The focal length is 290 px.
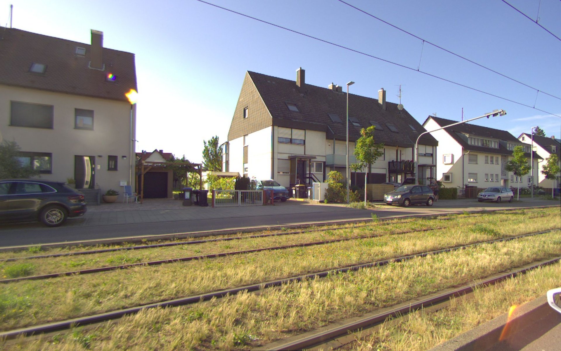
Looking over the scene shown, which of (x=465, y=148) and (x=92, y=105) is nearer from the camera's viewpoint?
(x=92, y=105)

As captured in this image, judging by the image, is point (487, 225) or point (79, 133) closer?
point (487, 225)

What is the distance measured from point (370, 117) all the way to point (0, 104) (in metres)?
31.9

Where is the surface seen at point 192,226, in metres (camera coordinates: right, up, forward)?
(-2.97, -1.55, 9.47)

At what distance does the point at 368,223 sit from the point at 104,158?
1720 cm

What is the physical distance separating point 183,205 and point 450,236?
1326cm

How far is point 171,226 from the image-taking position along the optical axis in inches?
377

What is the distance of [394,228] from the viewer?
895 centimetres

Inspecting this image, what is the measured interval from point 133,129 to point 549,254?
21.3m

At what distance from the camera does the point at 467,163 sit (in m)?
41.4

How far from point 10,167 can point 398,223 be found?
1660 cm

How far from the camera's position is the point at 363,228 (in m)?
8.65

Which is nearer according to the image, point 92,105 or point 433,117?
point 92,105

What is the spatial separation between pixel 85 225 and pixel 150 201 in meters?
7.95

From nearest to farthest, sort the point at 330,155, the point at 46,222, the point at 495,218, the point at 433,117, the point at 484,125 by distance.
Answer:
the point at 46,222 < the point at 495,218 < the point at 330,155 < the point at 433,117 < the point at 484,125

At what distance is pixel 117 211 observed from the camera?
13.2 m

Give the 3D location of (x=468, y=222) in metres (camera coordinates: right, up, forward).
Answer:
(6.37, -1.47, 9.87)

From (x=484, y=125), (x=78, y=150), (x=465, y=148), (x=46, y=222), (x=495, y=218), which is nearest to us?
(x=46, y=222)

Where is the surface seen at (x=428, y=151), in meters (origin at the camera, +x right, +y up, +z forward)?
(19.04, 3.32, 37.60)

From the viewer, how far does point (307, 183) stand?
25.8m

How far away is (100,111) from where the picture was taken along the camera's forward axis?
60.9ft

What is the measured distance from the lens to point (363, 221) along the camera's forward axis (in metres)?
10.6

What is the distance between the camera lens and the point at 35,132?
55.5ft
